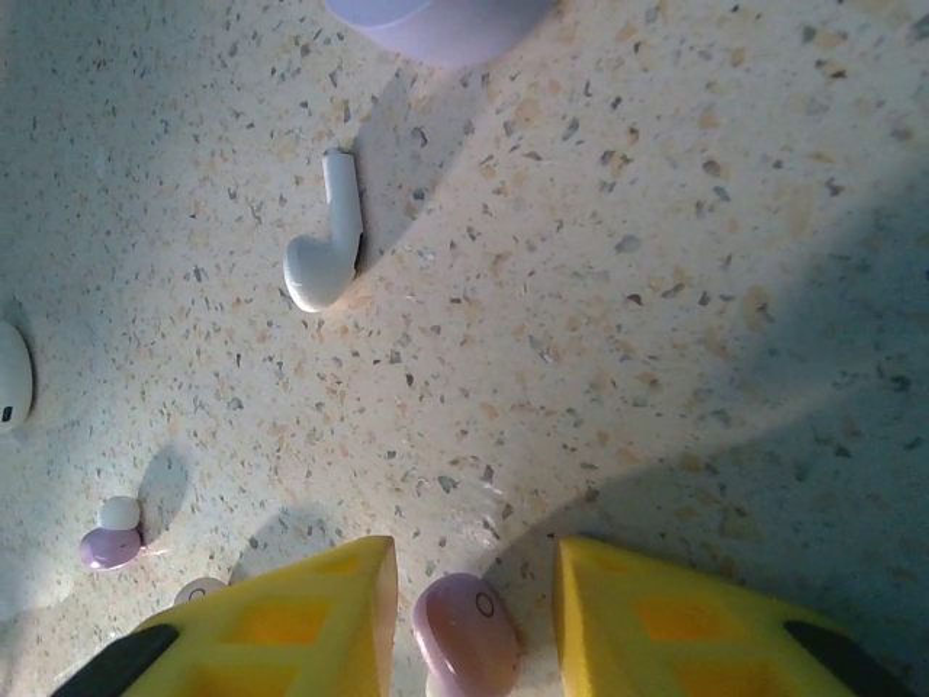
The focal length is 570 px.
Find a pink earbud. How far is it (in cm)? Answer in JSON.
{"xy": [468, 636], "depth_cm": 9.3}
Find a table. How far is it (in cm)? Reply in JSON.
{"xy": [697, 291], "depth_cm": 7.9}
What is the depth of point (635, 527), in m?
0.09
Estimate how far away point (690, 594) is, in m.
0.07
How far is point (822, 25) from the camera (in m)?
0.07
